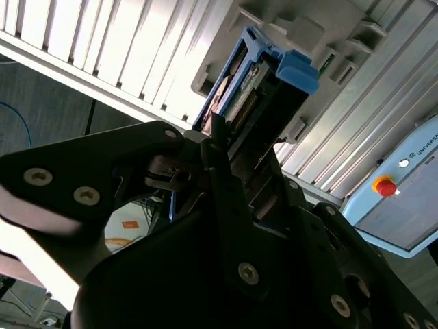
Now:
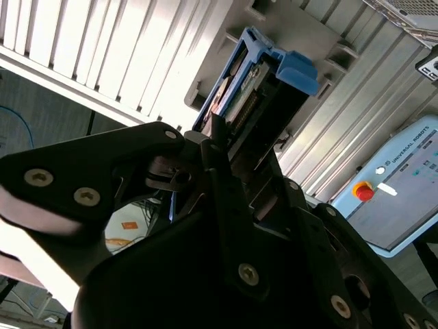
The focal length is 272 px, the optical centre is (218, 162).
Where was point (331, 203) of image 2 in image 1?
[348, 199]
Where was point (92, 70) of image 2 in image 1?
[90, 53]
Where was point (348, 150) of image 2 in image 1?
[366, 142]
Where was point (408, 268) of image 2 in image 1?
[414, 268]
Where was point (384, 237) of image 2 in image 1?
[403, 236]
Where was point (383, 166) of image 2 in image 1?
[407, 158]
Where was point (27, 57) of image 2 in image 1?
[19, 38]
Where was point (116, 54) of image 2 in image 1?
[117, 35]
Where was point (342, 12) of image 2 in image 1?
out of view
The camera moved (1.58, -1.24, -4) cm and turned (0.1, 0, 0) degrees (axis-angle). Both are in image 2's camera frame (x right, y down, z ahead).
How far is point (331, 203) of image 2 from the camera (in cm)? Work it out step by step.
Same point in image 1: (348, 199)
Lens distortion: small
Without the rotation = (348, 199) rotated by (-0.1, 0, 0) degrees = (348, 199)
Parallax in x = 348 − 331 = 17 px
Pixels from centre = 348 − 218 = 130 px
Depth = (focal length × move right − pixels from centre × move ahead) ÷ parallax = (272 × 1.58 − 130 × (-4)) ÷ 17 = (429.76 − (-520)) ÷ 17 = 949.76 ÷ 17 = 55.9 cm
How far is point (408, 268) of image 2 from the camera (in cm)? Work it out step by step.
Same point in image 1: (414, 268)
Lens distortion: small
Without the rotation = (414, 268) rotated by (-0.1, 0, 0) degrees = (414, 269)
Parallax in x = 414 − 408 = 6 px, too small to triangulate
Depth ≈ 200.6 cm
